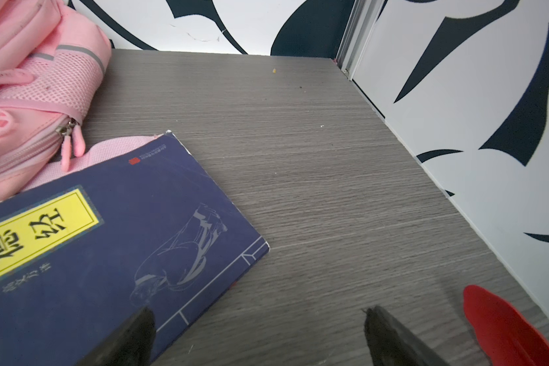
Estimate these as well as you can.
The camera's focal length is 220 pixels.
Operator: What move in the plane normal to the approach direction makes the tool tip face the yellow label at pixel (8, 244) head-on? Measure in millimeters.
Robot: left: 152; up: 7
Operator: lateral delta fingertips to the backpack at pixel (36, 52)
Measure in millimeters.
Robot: left: 244
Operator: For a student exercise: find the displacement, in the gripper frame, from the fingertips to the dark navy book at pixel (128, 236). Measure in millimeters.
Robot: left: 93; up: 1; forward: 50
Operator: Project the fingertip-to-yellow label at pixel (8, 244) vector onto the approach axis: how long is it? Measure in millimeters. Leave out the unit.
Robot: 35
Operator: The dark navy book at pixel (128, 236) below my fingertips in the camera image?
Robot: no
